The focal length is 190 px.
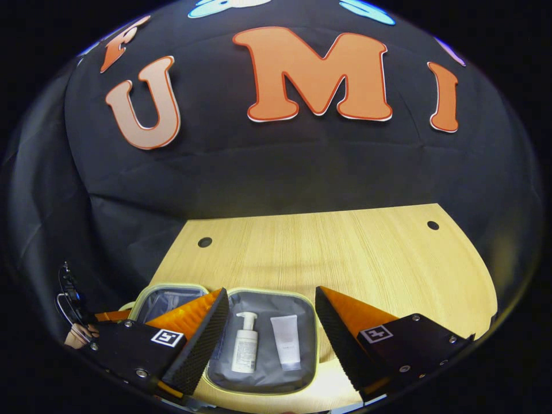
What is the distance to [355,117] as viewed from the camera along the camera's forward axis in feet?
1.215

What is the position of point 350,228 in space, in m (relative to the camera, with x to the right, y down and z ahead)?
(0.246, 0.079, 0.571)

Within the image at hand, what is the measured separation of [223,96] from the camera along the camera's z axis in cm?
34.3

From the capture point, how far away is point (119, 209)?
0.598 m

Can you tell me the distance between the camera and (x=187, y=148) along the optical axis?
44.4cm

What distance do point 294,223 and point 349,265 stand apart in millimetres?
248

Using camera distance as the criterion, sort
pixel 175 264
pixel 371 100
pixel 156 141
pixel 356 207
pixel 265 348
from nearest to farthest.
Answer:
pixel 265 348 < pixel 371 100 < pixel 156 141 < pixel 175 264 < pixel 356 207

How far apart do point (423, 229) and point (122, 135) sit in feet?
3.506

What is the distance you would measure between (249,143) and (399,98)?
1.406ft

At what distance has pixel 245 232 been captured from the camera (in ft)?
2.024

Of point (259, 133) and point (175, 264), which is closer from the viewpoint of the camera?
point (259, 133)

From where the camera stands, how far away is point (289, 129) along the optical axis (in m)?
0.409

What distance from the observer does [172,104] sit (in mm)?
343

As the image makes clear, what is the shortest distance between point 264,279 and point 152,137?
1.802 feet

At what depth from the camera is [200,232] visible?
0.645 metres

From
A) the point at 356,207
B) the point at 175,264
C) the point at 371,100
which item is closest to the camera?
the point at 371,100

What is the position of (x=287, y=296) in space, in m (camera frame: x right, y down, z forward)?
(0.026, 0.201, 0.328)

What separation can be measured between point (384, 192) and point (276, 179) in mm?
371

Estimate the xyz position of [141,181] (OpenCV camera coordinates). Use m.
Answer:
(-0.470, -0.107, 0.521)

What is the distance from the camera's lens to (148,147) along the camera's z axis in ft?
1.407

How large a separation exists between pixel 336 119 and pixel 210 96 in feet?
1.003

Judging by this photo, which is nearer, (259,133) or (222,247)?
(259,133)

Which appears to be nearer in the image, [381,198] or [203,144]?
[203,144]
